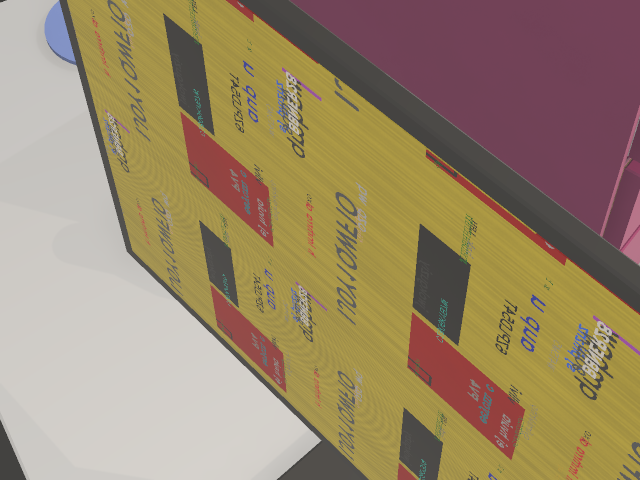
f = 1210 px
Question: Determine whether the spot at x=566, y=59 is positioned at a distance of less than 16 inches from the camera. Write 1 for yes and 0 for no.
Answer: 0

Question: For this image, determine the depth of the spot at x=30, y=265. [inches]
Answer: Somewhere near 33.2 inches.

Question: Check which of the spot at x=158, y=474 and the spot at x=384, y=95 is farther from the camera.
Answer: The spot at x=158, y=474, it's more distant.

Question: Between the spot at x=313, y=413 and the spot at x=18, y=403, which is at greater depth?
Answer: It would be the spot at x=18, y=403.

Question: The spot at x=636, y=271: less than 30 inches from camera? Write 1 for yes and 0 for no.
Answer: 1

